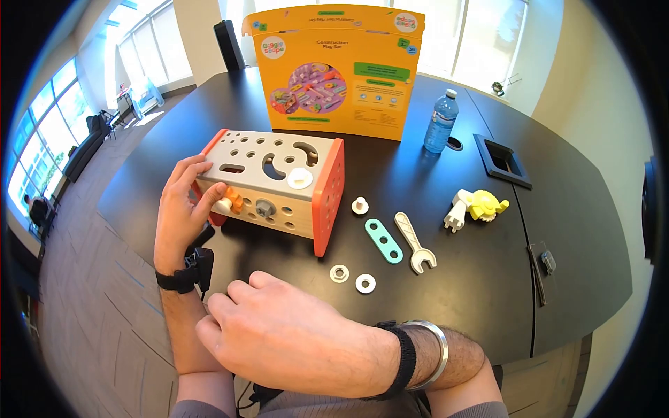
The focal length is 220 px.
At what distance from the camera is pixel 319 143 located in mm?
328

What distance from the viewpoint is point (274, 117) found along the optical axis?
1.846ft

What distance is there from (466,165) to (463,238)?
0.25 metres

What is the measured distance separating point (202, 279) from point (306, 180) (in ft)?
0.77

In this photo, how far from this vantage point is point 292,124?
0.58 metres

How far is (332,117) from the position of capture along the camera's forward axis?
0.54 metres

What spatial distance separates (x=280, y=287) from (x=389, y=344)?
0.301 ft

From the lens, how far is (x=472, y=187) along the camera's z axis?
0.48 m

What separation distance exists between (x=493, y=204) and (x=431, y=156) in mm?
218

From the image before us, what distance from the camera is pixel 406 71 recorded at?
1.282 feet

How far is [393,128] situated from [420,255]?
0.34 metres

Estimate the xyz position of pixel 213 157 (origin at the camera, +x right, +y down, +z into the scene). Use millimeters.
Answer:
(-206, -93, 325)

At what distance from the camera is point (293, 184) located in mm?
278

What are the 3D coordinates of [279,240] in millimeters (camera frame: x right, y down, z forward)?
(-104, 60, 413)

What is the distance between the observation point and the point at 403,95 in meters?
0.44

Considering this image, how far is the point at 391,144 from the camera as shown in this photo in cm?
57.1

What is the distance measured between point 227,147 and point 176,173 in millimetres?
107

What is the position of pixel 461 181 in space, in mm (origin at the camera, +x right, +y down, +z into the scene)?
(349, -79, 499)
